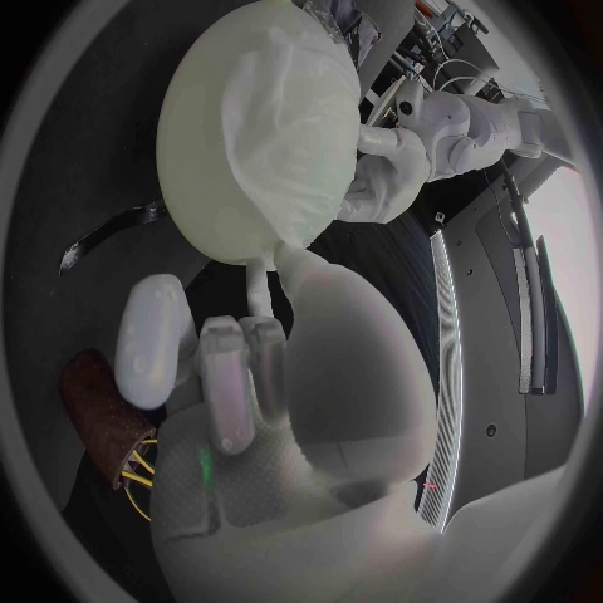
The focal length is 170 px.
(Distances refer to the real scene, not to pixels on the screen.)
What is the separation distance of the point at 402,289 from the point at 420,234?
126.1 centimetres

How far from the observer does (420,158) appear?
158 millimetres

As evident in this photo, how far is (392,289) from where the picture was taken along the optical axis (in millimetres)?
1157

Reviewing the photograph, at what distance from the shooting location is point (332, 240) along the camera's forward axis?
40.39 inches

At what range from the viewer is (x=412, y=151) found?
0.150 m

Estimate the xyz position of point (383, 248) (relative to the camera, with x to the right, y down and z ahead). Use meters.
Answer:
(0.734, -0.356, 1.292)

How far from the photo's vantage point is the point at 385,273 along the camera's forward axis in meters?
1.180

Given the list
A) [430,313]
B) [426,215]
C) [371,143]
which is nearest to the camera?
[371,143]

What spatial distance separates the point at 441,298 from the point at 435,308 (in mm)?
184

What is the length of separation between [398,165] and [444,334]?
68.80 inches

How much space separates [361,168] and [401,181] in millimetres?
68

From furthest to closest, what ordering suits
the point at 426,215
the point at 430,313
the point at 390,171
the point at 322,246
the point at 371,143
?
the point at 426,215
the point at 430,313
the point at 322,246
the point at 390,171
the point at 371,143

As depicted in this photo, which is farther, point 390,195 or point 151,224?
point 390,195

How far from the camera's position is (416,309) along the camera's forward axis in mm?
1240

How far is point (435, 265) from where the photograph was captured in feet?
5.938

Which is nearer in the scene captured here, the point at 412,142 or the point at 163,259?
the point at 412,142

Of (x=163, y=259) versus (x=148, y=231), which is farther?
(x=163, y=259)

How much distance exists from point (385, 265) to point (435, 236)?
1.732 meters

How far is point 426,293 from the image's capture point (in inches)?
56.65

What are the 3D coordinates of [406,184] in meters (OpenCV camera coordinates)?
(0.157, -0.134, 0.190)

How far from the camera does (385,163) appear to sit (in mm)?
197

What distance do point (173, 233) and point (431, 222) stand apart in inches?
117.76

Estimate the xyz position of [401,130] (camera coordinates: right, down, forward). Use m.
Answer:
(0.129, -0.168, 0.144)
